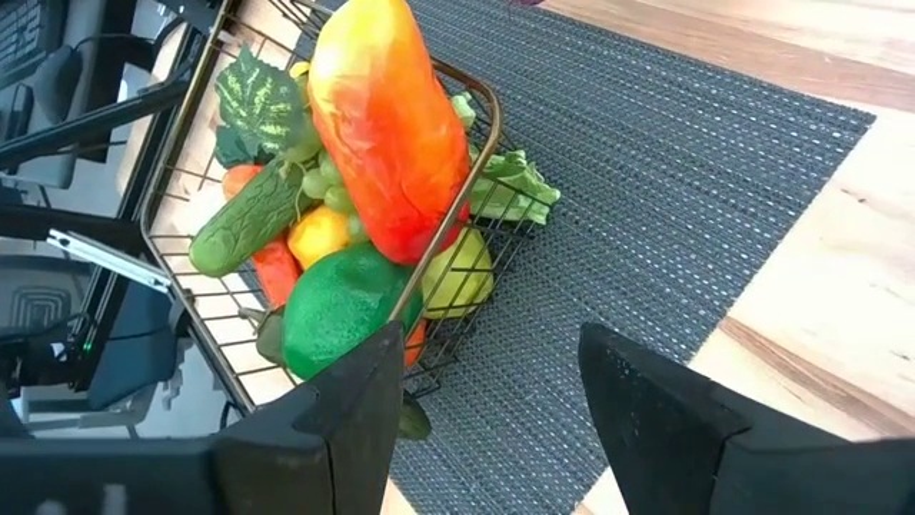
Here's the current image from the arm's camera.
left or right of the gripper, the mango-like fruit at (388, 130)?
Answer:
left
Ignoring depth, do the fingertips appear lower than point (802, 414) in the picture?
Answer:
no
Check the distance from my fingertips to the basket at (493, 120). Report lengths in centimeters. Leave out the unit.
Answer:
11.4
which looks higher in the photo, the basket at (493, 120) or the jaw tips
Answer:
the basket at (493, 120)
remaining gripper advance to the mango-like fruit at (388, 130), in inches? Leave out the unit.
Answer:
3.8
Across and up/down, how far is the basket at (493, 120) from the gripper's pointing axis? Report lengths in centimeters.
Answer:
right by 0.7, up by 4.2
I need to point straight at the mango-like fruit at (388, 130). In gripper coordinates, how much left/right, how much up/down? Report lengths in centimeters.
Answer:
left by 3.6, up by 3.9
